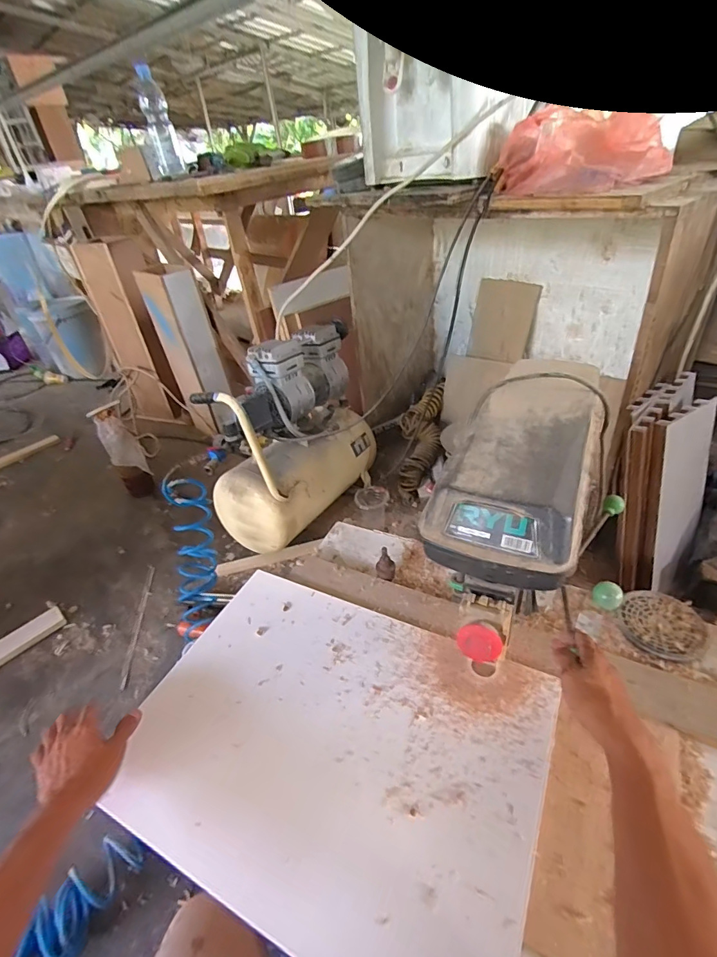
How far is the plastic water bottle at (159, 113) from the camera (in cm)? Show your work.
Endpoints: (141, 62), (174, 178)
Physical size ≈ 31.0 cm
Size in the image = sqrt((174 - 141)^2 + (178 - 62)^2) = 121 px
Focal length ≈ 450 px
Depth = focal length * physical size / size in the image = 450 * 31.0 / 121 = 115.3 cm
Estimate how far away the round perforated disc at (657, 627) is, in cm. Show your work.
Endpoints: (619, 607), (705, 645)
Physical size ≈ 14.5 cm
Size in the image = sqrt((705 - 619)^2 + (645 - 607)^2) = 94 px
Depth = focal length * physical size / size in the image = 450 * 14.5 / 94 = 69.4 cm
